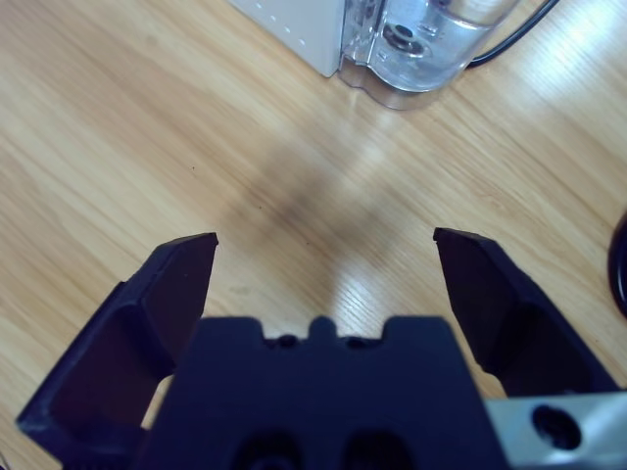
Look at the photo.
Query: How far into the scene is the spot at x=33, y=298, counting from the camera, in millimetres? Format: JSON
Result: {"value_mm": 202}
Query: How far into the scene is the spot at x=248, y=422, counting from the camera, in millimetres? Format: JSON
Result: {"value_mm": 42}
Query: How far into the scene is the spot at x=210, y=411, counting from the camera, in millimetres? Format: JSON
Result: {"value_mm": 43}
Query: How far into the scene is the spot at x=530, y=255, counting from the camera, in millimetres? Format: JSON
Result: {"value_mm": 206}
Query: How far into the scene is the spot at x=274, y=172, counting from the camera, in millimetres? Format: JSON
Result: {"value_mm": 203}
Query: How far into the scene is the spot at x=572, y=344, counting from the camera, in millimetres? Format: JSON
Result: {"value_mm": 62}
